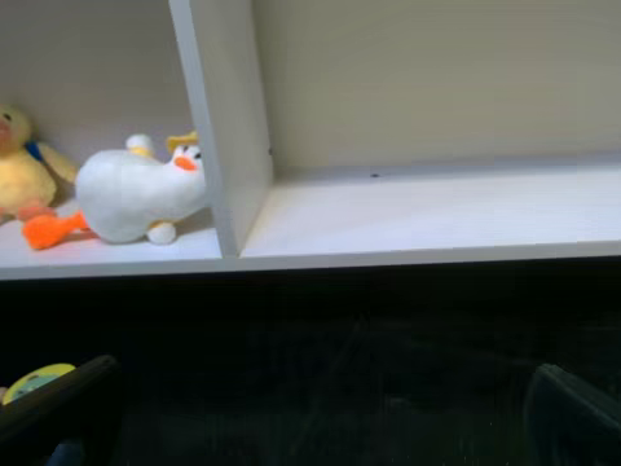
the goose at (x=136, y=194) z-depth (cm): 33.2
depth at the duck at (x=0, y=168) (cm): 41.5
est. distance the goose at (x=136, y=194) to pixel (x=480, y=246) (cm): 26.1
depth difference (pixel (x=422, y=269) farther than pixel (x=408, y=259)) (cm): 12.7
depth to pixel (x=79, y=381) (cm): 8.3
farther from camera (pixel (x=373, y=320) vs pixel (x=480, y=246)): pixel (x=373, y=320)
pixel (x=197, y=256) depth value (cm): 32.7
